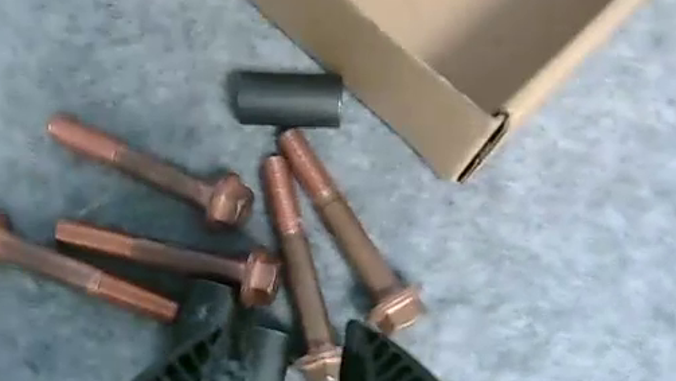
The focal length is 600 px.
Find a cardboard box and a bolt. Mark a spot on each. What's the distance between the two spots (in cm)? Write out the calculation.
Cardboard box: pixel (453, 10), depth ≈ 21.5 cm
Bolt: pixel (226, 198), depth ≈ 18.6 cm
Gap in the image plane ≈ 10.3 cm
Depth gap = 21.5 - 18.6 = 2.9 cm
Total distance = √(gap in the image plane² + depth gap²) = √(10.3² + 2.9²) = 10.7 cm
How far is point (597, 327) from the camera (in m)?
0.19
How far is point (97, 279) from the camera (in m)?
0.19
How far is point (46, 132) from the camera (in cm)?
20.8
